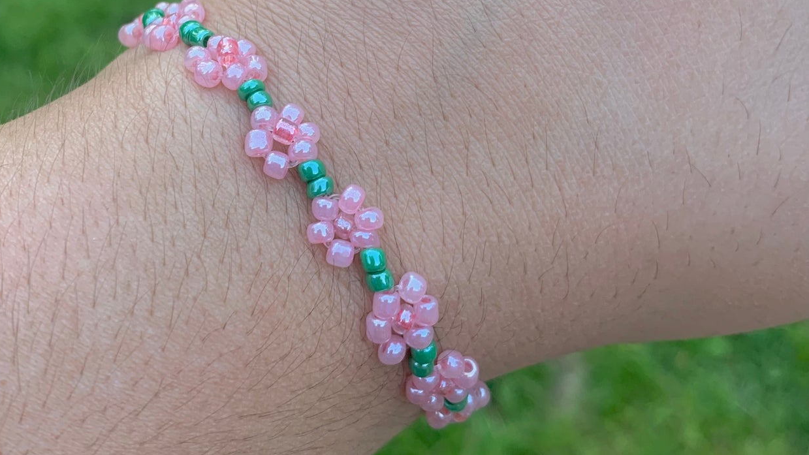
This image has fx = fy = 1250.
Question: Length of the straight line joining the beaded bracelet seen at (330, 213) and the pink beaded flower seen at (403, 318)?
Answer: 0.6 in

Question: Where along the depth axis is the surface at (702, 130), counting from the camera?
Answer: 5.5 in

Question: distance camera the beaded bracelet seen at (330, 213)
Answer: 5.4 in

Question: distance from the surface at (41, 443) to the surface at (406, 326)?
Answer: 1.6 in

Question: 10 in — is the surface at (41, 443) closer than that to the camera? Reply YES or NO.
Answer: YES

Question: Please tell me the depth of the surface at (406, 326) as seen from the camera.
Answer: 5.4 in

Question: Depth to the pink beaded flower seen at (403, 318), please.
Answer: 5.4 in

